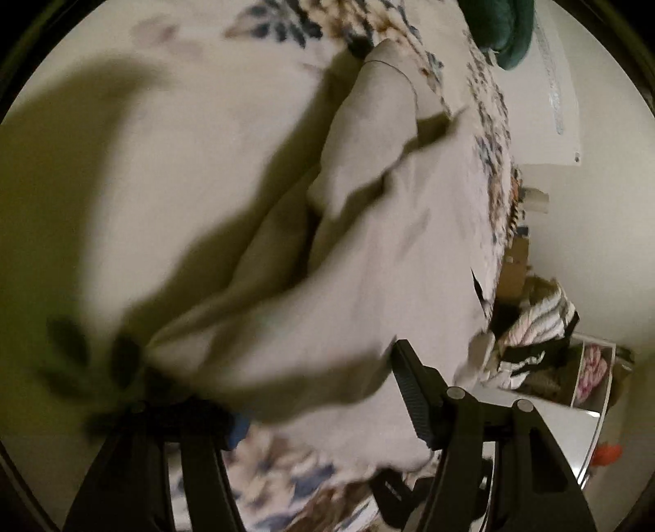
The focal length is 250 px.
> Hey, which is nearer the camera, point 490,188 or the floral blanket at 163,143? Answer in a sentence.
The floral blanket at 163,143 is the nearer one.
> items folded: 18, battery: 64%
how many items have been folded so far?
18 items have been folded so far.
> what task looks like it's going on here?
it looks like a piece of cloth is being handled on a bed, maybe to fold or straighten it.
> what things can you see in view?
beige cloth, floral bedding, black gripper fingers, dark green item, white furniture, striped fabric, cardboard box
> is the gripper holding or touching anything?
its right finger seems to be up against the plain beige cloth, but it's not clear if it has a grip on it.
